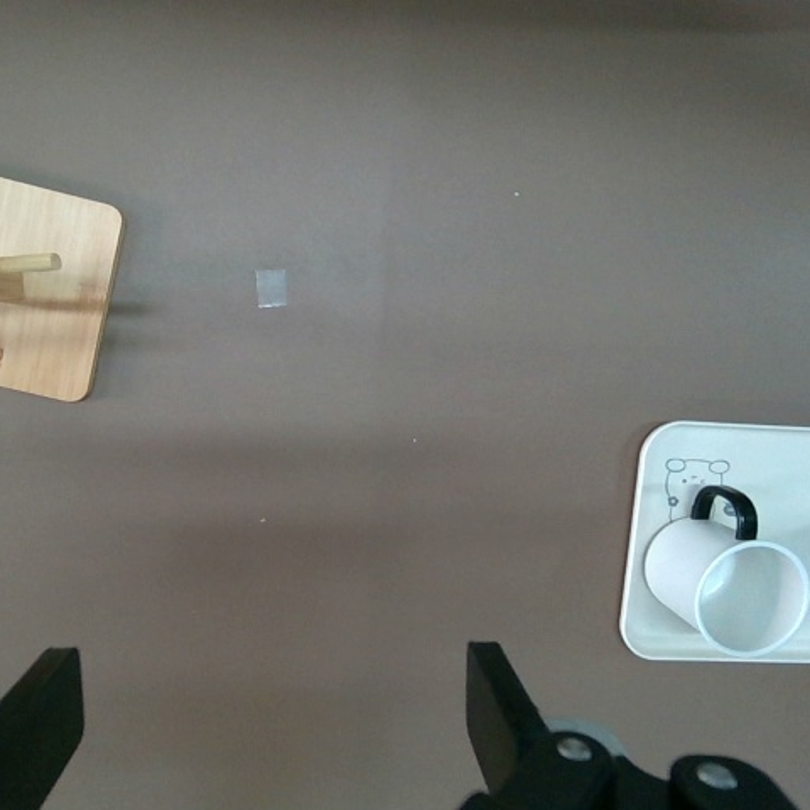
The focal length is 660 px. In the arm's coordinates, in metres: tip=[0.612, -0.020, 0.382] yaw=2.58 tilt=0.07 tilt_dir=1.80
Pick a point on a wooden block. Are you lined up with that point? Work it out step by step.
Wooden block: at (34, 345)
Where the gripper would land: (282, 422)
Gap right in the image ≈ -0.196 m
Gap up in the image ≈ 0.069 m
Image right, in the arm's axes = (cos(yaw), sin(yaw)) = (cos(2.58), sin(2.58)) = (-0.846, 0.533)
Image up, in the arm's axes = (-sin(yaw), cos(yaw)) = (-0.533, -0.846)
Move = gap right × image right + gap up × image up = -0.196 × (-0.846, 0.533) + 0.069 × (-0.533, -0.846) = (0.129, -0.163) m
New position = tip + move = (0.612, -0.020) + (0.129, -0.163) = (0.741, -0.183) m
Length of the move = √(0.129² + (-0.163)²) = 0.208 m
Lined up (within 0.02 m)? 0.208 ≥ 0.02, so no
